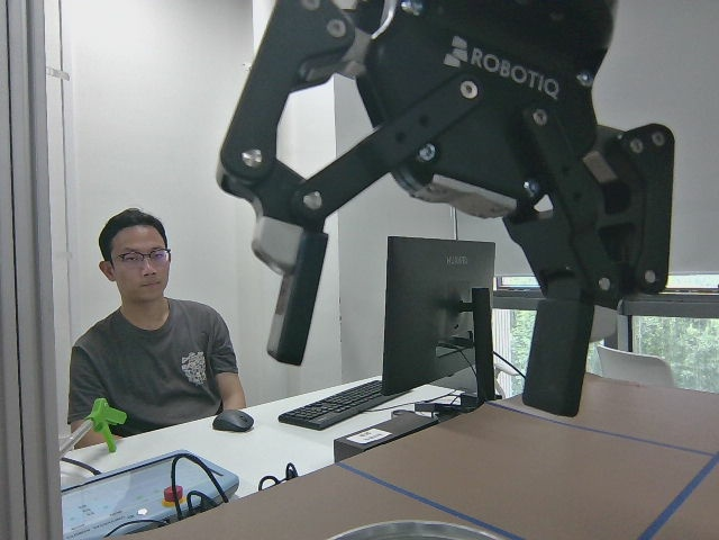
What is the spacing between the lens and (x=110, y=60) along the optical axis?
2.424m

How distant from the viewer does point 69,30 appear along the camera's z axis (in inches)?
90.60

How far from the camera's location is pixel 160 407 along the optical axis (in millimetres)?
1503

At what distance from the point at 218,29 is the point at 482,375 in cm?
247.5

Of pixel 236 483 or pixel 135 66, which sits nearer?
pixel 236 483

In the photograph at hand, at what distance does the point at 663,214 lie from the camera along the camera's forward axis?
0.175 m

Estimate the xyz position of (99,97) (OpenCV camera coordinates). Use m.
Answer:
(-1.192, -0.801, 2.386)

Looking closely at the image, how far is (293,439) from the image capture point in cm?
118.7

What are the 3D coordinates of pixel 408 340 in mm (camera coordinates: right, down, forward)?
(101, 140, 1075)

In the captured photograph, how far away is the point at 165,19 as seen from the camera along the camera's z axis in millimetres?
2609

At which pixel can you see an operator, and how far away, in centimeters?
(152, 338), 152.2 centimeters

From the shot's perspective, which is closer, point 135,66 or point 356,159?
point 356,159

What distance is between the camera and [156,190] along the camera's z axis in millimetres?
2563

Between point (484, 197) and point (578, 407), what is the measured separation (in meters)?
0.074

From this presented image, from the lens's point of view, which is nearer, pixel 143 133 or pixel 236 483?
pixel 236 483

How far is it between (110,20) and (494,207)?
2809 millimetres

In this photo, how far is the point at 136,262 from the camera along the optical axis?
4.727 ft

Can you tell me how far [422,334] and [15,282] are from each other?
2.612 ft
